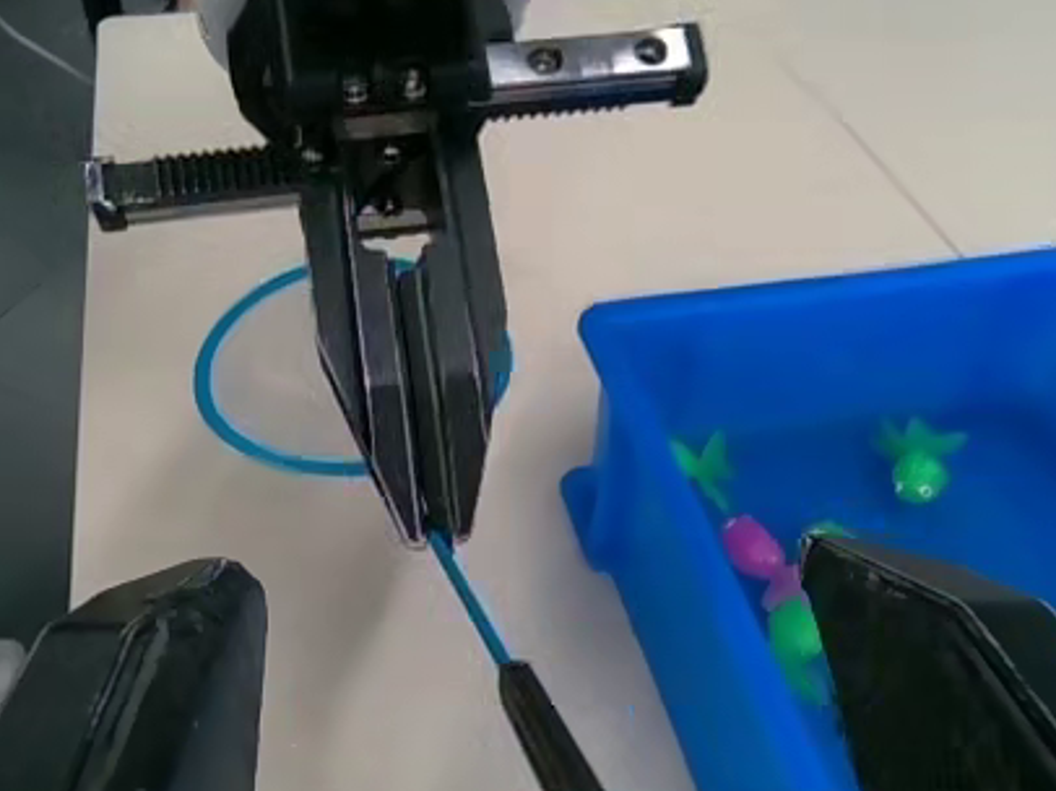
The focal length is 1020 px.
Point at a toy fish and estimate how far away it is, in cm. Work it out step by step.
Position in the image: (916, 446)
Opposite edges: (879, 451), (949, 472)
Span in the image = √((949 - 879)² + (472 - 451)²) = 73 px
Physical span ≈ 2.5 cm
Depth = focal length × physical span / span in the image = 1020 × 2.5 / 73 = 34.9 cm
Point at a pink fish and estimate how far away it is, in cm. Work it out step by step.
Position in the image: (755, 550)
Opposite edges: (729, 519), (788, 598)
Span in the image = √((788 - 729)² + (598 - 519)²) = 99 px
Physical span ≈ 3.0 cm
Depth = focal length × physical span / span in the image = 1020 × 3.0 / 99 = 30.9 cm
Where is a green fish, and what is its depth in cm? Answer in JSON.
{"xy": [708, 459], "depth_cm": 35.5}
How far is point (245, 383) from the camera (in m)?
0.41
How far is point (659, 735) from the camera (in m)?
0.32
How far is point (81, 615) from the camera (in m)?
0.07
